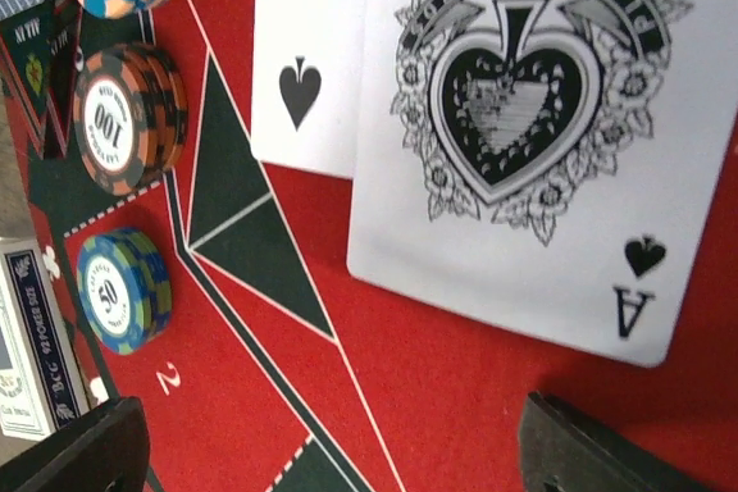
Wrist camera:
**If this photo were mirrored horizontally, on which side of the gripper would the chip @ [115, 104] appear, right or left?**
right

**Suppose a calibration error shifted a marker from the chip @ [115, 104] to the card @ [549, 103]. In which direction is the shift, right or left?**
right

